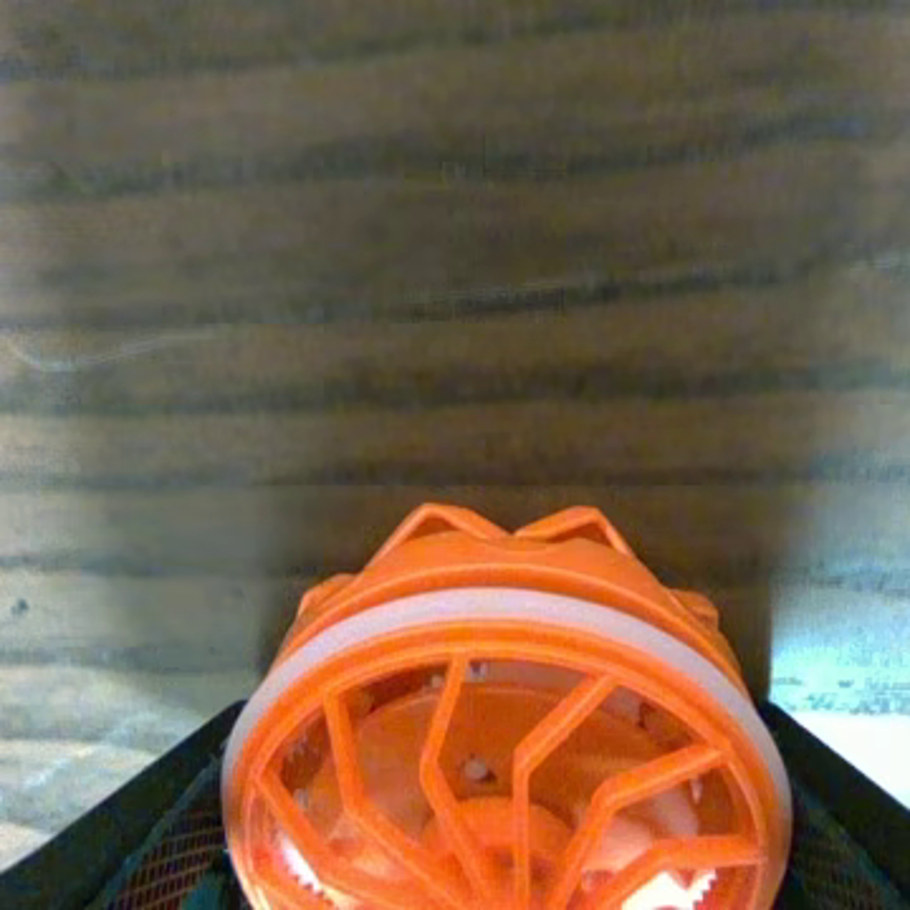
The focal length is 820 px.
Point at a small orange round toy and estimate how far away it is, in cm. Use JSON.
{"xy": [504, 754], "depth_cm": 6.9}
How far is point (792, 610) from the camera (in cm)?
8.9
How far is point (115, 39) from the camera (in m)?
0.072
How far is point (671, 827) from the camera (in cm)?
7.1
